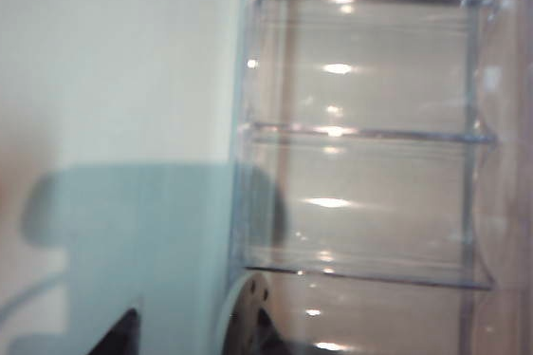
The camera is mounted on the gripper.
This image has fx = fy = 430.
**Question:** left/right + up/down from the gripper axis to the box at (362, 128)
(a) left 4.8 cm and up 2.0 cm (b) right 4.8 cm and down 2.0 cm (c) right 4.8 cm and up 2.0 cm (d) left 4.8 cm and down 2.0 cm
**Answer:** (c) right 4.8 cm and up 2.0 cm

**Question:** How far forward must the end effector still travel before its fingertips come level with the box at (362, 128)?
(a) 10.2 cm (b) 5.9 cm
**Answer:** (b) 5.9 cm

